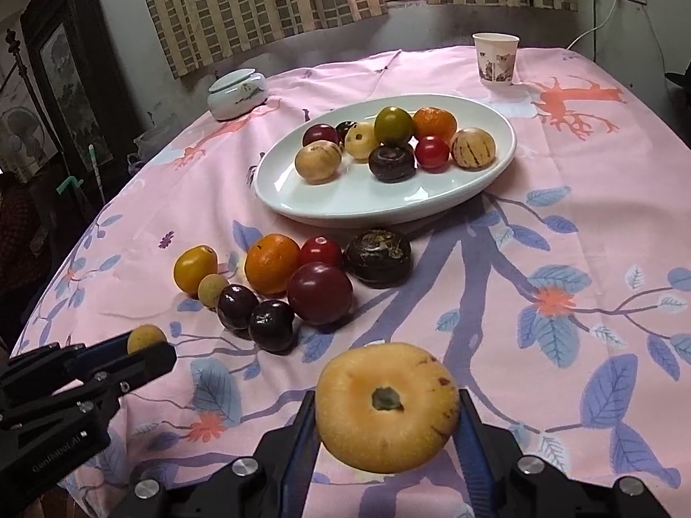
Query: Moving at the same steady speed straight from the camera, which could the gripper reach last, the larger pale yellow fruit @ x=386, y=402 or the small tan fruit @ x=212, y=285?
A) the small tan fruit B) the larger pale yellow fruit
Result: A)
Query: After rotating the frame by 180°, which direction from the larger pale yellow fruit @ x=386, y=402, right or left, would you look to find the small tan fruit @ x=212, y=285?
A) left B) right
Result: B)
Query: If the larger pale yellow fruit @ x=386, y=402 is dragged toward the small tan fruit @ x=212, y=285, which side of the larger pale yellow fruit @ x=386, y=402 leads, left or right?
A) right B) left
Result: B)
Query: Suppose the image is rotated 180 degrees. Which of the small red fruit @ x=433, y=153 or the small tan fruit @ x=212, y=285 would end up nearer the top edge?
A) the small tan fruit B) the small red fruit
Result: A)
